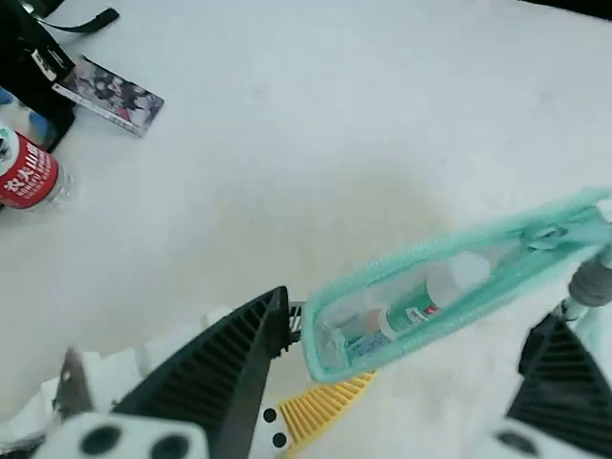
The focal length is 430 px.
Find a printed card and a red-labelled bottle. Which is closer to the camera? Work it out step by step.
Printed card: at (109, 93), depth ≈ 45.3 cm
Red-labelled bottle: at (24, 176), depth ≈ 38.6 cm
Depths: 38.6 < 45.3
Closer: red-labelled bottle
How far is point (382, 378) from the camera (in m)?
0.320
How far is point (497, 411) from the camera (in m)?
0.296
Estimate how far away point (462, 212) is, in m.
0.349
